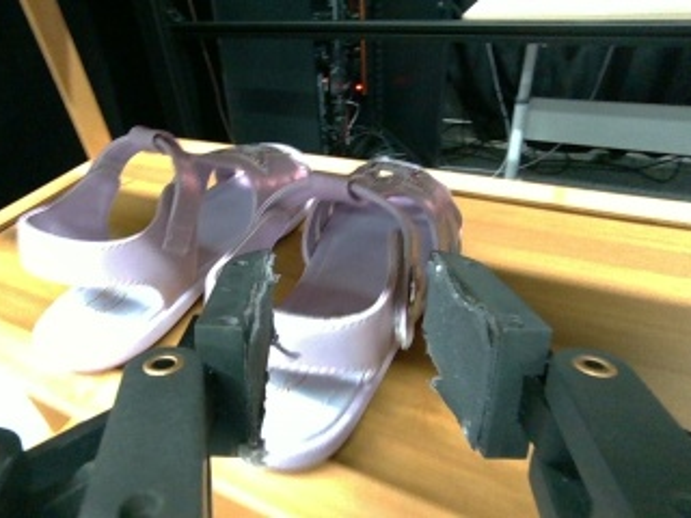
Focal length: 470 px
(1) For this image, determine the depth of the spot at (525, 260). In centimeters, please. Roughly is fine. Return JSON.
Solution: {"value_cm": 24}
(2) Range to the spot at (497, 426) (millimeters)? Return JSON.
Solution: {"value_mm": 79}
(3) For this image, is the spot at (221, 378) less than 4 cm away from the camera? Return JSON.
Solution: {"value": false}
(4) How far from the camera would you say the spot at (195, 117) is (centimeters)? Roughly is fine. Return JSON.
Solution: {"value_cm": 150}
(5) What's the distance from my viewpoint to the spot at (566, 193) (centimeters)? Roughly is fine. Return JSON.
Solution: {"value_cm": 28}
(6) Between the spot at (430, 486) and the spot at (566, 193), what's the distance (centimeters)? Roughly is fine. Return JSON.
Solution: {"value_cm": 20}
